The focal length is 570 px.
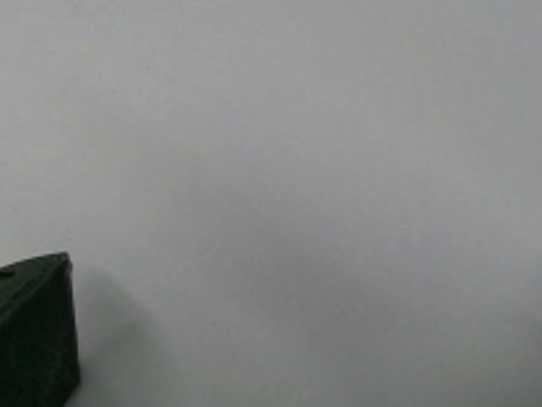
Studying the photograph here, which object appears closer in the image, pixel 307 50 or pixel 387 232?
pixel 387 232

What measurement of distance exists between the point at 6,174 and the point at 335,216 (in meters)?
0.069

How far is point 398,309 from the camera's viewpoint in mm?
103

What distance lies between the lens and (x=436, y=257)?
0.357 ft

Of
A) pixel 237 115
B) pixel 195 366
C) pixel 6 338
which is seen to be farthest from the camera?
pixel 237 115

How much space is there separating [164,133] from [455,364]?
7.5 centimetres

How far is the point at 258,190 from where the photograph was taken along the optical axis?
0.382ft

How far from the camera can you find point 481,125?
12.4 centimetres

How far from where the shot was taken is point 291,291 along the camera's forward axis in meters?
0.105

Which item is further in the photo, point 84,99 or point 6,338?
point 84,99

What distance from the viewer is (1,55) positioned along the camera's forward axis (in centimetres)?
13.6

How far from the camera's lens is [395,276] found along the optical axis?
0.351ft

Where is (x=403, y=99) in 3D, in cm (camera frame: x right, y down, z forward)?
(3.0, -2.3, 12.8)

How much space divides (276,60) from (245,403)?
7.8 cm

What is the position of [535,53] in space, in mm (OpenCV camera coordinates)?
(63, -36, 135)

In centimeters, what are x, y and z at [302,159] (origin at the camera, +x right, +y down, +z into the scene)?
(0.7, -0.9, 12.0)

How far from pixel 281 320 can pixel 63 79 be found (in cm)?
7.6

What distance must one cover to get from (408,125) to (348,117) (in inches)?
0.52

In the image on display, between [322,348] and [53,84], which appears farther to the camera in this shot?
[53,84]

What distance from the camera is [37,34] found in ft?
0.456

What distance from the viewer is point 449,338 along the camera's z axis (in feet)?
0.331

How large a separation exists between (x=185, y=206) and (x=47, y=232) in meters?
0.028

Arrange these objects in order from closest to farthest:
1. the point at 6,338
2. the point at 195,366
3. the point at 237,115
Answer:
the point at 6,338, the point at 195,366, the point at 237,115
